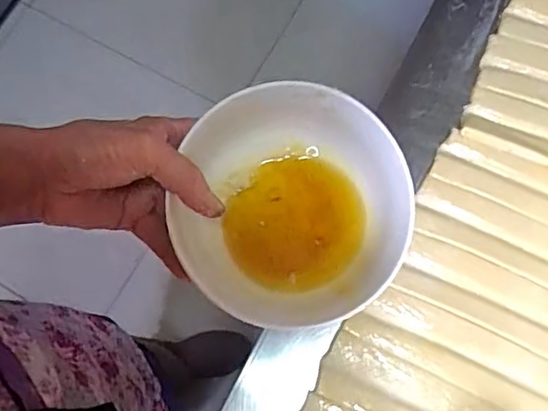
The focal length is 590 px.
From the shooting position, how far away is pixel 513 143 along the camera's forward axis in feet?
1.62

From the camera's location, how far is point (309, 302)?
382mm

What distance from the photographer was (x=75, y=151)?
1.059 ft

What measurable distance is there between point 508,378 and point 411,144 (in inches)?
7.99

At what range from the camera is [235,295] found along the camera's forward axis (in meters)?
0.37

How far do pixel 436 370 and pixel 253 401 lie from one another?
0.14 m

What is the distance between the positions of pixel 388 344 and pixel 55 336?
0.980ft

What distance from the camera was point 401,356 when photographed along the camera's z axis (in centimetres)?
45.5

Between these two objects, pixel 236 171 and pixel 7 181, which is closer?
pixel 7 181

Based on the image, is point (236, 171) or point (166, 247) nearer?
point (166, 247)

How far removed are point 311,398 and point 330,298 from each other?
0.12 m

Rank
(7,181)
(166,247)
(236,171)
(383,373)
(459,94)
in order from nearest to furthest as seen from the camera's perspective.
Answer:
(7,181) → (166,247) → (236,171) → (383,373) → (459,94)

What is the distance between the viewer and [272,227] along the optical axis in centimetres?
41.9

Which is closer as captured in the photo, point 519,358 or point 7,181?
point 7,181

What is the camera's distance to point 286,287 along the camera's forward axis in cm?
39.7

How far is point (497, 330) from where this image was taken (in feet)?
1.51

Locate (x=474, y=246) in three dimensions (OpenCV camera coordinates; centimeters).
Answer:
(16.4, 3.3, 47.8)

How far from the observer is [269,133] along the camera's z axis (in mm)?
401

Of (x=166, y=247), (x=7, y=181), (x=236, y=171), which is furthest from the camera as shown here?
(x=236, y=171)

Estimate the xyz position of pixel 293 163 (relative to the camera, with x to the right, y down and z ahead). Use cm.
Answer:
(1.4, -3.0, 41.6)

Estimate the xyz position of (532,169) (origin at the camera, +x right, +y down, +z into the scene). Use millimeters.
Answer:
(216, -30, 490)

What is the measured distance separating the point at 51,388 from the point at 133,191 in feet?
0.56

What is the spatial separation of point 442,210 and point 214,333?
0.88m
